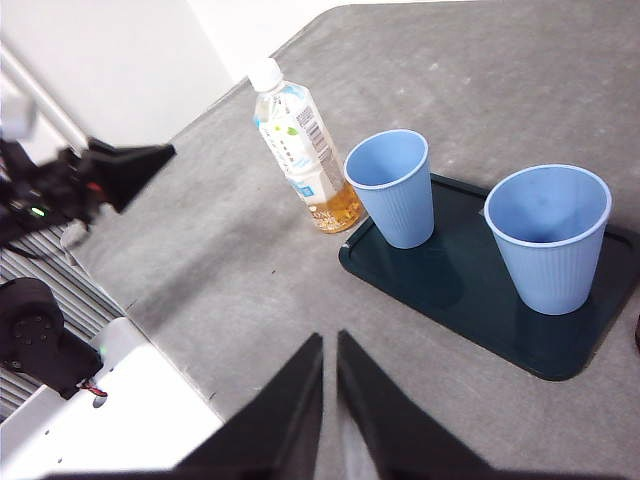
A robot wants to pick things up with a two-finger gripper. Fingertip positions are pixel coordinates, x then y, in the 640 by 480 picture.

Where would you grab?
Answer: [[349, 189], [434, 158]]

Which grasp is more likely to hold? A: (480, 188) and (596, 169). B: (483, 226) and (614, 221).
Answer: B

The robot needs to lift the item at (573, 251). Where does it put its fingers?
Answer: [[483, 228], [614, 221]]

